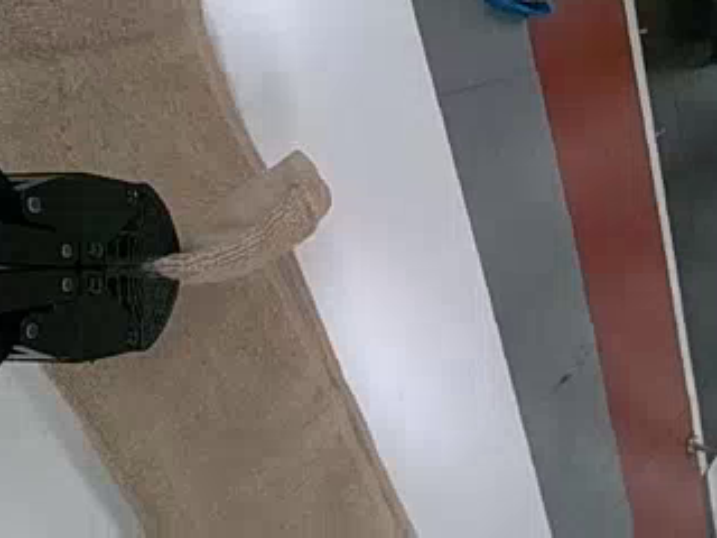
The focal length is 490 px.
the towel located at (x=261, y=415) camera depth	12.9 inches.
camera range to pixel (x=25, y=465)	10.0 inches.
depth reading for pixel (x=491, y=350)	19.3 inches.
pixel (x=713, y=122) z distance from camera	121.8 inches.
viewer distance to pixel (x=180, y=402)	11.6 inches.
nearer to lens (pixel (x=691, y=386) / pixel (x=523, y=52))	Pixel (x=523, y=52).
